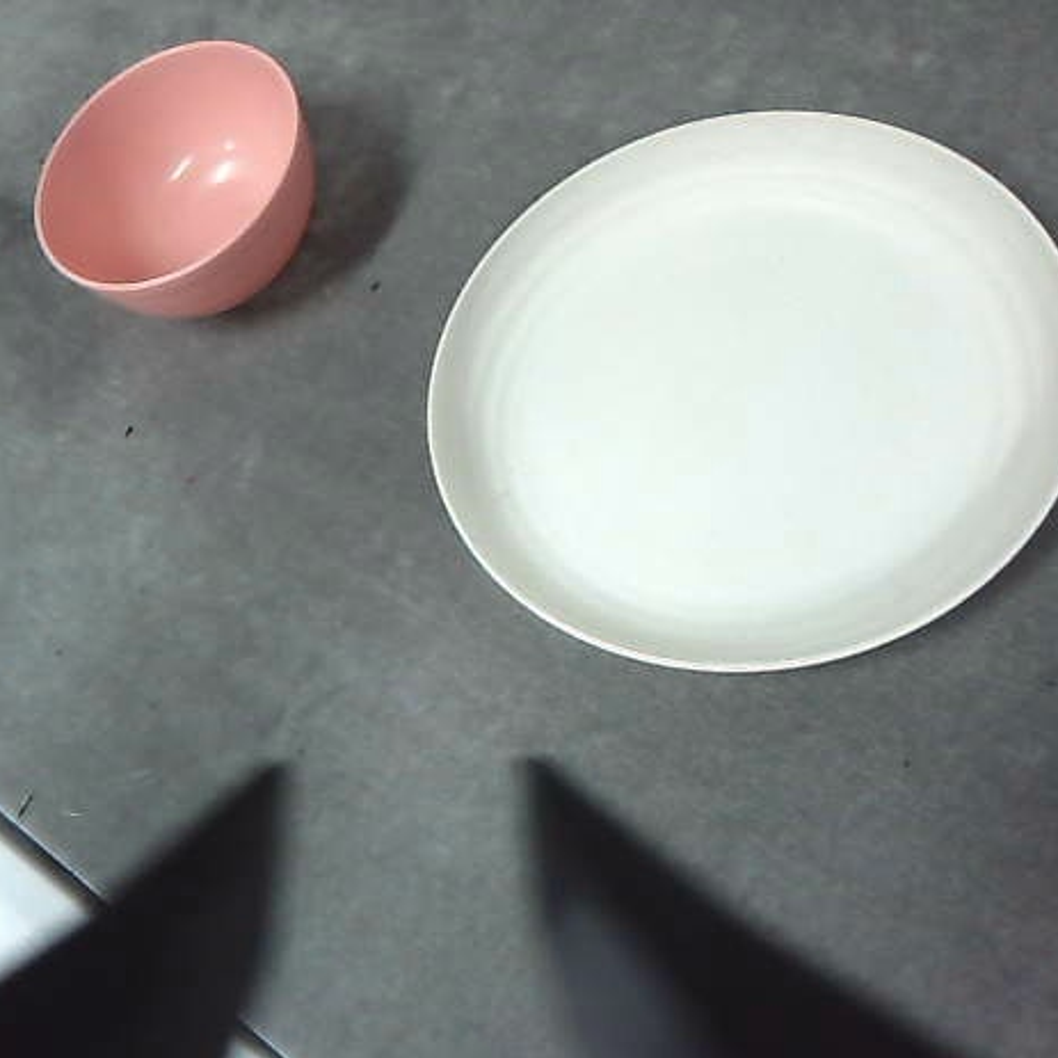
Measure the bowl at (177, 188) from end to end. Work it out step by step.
True size ≈ 12.0 cm
Opposite edges: (120, 305), (250, 45)
Size in pixels = √((250 − 120)² + (305 − 45)²) = 291 px
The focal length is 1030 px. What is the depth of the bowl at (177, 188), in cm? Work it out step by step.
Depth = focal length × true size / size in pixels = 1030 × 12.0 / 291 = 42.5 cm
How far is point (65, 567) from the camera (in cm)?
42.8
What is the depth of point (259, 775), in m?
0.364
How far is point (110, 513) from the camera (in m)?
0.430
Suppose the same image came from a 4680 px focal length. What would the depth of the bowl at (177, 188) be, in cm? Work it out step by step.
Depth = focal length × true size / size in pixels = 4680 × 12.0 / 291 = 193.0 cm
